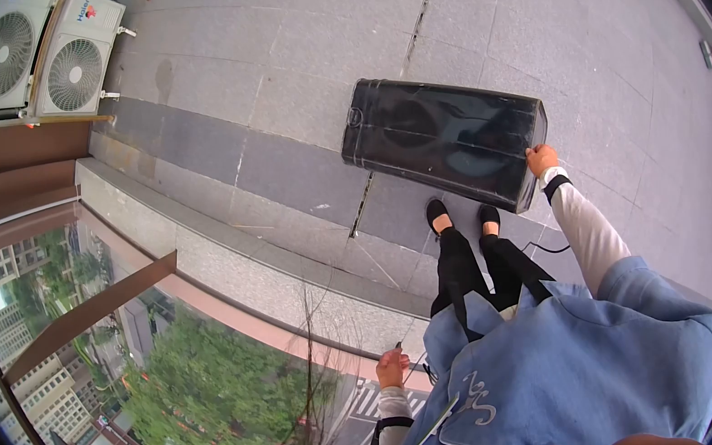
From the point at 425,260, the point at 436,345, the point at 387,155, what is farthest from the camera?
the point at 425,260

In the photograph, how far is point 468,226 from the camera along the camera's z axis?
1.058 metres

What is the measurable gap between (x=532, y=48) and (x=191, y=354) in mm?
10222

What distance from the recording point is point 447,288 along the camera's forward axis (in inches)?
22.64

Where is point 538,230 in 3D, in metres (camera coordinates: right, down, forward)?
(0.803, 0.054, 1.040)

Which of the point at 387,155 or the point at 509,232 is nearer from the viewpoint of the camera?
the point at 387,155

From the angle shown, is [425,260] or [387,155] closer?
[387,155]

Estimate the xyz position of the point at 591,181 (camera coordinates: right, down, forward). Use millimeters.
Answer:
(1086, -156, 935)

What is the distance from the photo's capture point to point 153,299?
9.049 m

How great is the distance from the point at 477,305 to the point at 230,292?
104.1 cm

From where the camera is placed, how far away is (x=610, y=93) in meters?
0.776

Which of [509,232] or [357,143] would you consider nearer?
[357,143]

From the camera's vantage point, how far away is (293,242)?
1261 mm

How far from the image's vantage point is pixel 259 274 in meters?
1.083

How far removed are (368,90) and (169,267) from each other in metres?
1.179

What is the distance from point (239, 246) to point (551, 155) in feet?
3.880

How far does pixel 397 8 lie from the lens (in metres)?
0.903

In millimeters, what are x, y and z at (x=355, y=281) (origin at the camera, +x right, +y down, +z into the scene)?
(-3, 243, 1122)

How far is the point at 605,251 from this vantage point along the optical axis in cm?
25.3

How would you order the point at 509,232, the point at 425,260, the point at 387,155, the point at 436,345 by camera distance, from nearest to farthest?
the point at 436,345 < the point at 387,155 < the point at 509,232 < the point at 425,260

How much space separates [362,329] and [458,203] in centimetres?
65.1

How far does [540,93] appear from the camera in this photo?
2.892 feet

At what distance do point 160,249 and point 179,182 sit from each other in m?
0.375
